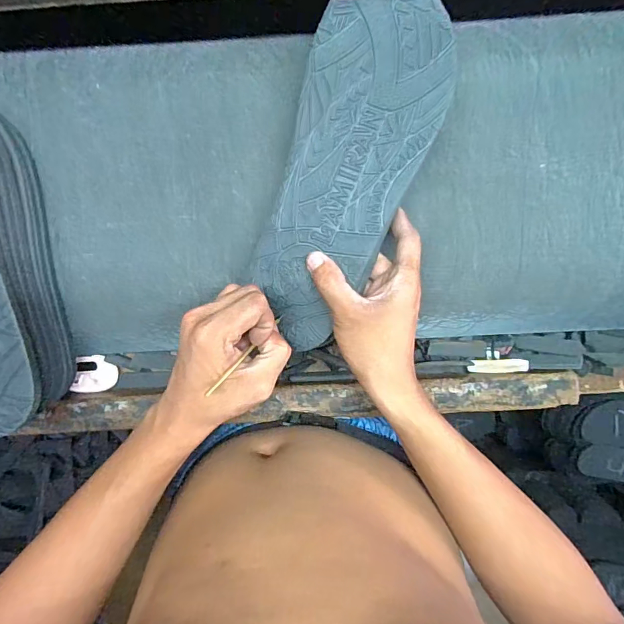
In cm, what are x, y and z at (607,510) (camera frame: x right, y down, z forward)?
(68.2, 46.1, 102.6)

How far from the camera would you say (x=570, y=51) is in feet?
1.270

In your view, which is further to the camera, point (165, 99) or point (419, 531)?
point (165, 99)

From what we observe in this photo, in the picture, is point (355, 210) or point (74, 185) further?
point (74, 185)

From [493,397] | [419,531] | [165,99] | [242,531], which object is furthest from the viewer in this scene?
[493,397]

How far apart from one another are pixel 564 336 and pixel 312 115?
1.111 feet

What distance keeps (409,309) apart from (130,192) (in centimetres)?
27.6

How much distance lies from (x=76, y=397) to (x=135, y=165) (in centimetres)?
25.1

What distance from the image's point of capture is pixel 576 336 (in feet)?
1.492

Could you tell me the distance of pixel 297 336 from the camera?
37.0 centimetres

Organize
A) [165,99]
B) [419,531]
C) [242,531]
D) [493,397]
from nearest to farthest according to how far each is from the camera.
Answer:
[242,531] < [419,531] < [165,99] < [493,397]

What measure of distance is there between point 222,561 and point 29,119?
1.331 ft

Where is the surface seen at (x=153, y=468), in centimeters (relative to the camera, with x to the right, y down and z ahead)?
(-12.2, 11.9, 32.3)

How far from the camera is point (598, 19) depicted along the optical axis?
0.382m

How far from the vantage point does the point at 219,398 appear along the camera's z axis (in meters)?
0.317

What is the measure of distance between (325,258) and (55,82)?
0.971 ft

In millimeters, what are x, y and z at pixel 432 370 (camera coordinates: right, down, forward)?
(130, 63, 474)

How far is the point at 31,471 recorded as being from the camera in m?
1.014

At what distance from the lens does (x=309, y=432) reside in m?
0.388

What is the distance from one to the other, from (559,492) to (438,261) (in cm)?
102.6

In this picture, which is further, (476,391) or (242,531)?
(476,391)

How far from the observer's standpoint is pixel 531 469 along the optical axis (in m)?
1.195

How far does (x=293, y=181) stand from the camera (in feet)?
1.149
